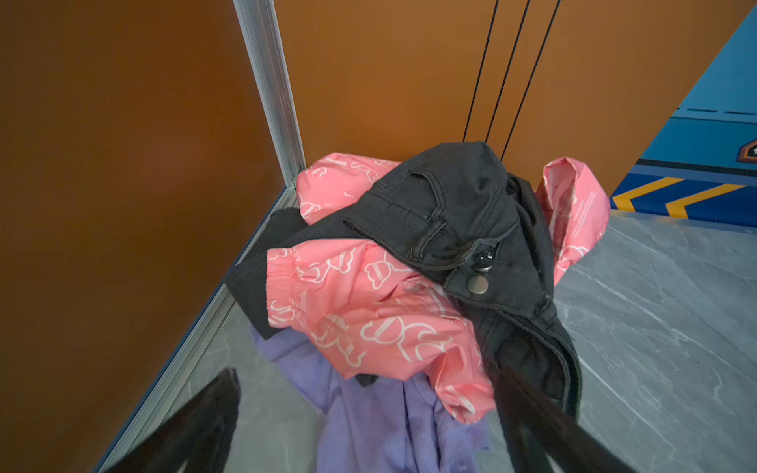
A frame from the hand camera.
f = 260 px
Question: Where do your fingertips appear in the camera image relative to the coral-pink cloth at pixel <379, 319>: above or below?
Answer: Below.

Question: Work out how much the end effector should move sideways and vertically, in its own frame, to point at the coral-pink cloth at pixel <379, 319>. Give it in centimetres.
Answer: 0.8 cm right and 5.8 cm down.

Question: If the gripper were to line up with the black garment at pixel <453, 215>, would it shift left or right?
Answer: Right.

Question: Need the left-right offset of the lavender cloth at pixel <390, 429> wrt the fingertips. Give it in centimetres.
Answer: 1.9 cm right.

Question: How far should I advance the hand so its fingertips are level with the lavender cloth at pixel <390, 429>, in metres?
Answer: 0.077 m.

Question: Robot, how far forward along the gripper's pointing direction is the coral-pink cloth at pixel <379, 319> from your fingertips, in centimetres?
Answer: 9.1 cm.

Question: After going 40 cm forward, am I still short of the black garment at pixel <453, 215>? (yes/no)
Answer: No.

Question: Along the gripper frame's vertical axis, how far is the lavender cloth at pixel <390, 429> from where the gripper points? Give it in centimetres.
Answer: 16.8 cm down.

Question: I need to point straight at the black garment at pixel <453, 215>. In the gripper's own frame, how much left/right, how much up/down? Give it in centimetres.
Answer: 9.0 cm right and 2.4 cm down.

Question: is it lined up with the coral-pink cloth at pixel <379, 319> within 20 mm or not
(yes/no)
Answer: No.

